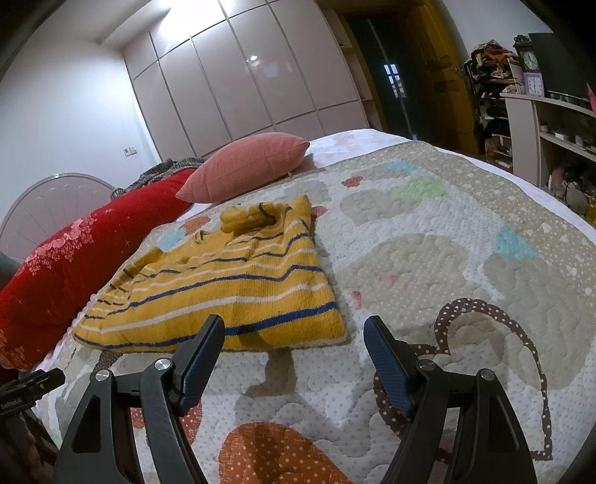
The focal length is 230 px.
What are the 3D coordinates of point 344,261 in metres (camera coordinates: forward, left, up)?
(0.210, -0.047, -0.005)

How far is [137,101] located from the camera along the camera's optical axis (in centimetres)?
165.6

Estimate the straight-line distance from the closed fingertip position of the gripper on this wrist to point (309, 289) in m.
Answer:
0.024

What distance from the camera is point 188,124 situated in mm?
1872

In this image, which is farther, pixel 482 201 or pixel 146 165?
pixel 146 165

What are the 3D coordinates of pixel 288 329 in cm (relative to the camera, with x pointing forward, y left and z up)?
(13.1, 0.3, -4.3)

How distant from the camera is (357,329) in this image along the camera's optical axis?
14.4cm

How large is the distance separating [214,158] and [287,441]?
0.694m

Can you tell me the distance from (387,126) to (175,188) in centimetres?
259.3

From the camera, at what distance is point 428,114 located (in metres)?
2.269

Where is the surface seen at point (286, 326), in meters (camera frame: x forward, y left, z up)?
(0.131, 0.004, -0.041)

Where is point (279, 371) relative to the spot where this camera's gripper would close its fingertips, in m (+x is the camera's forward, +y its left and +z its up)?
(0.007, 0.010, -0.039)

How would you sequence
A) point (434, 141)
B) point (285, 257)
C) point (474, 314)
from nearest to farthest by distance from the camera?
point (474, 314), point (285, 257), point (434, 141)

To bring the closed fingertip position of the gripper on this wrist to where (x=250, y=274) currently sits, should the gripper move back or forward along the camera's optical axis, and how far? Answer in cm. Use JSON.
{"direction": "forward", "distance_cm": 3.3}

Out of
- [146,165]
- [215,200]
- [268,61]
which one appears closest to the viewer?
[215,200]

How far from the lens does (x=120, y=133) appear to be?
1.486 m

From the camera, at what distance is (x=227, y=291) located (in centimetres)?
15.0

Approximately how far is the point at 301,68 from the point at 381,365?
2285 millimetres

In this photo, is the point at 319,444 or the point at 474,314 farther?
the point at 474,314

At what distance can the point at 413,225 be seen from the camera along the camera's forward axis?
214 millimetres

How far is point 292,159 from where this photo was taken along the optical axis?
0.573m

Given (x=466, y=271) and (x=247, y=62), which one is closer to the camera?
(x=466, y=271)

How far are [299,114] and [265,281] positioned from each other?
2.126 metres

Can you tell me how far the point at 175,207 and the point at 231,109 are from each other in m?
1.559

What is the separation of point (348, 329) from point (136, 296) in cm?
19.3

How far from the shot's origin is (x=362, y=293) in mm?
168

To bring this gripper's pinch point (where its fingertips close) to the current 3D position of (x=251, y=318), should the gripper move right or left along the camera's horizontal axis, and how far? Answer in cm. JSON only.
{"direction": "left", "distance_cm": 2.7}
